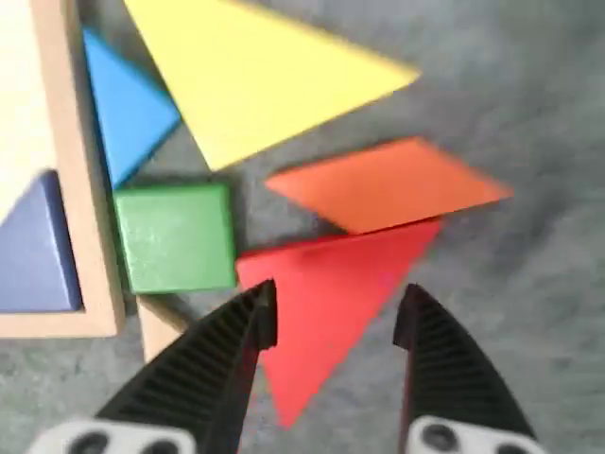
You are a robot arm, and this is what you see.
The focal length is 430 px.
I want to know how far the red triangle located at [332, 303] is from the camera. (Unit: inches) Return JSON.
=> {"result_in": 5.8}
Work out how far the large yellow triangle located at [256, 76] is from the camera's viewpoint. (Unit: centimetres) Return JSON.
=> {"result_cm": 12.9}
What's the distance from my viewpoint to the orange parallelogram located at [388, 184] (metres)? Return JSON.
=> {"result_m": 0.137}
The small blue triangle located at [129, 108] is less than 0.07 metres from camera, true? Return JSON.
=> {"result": false}
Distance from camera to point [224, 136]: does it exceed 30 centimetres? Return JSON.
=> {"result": false}
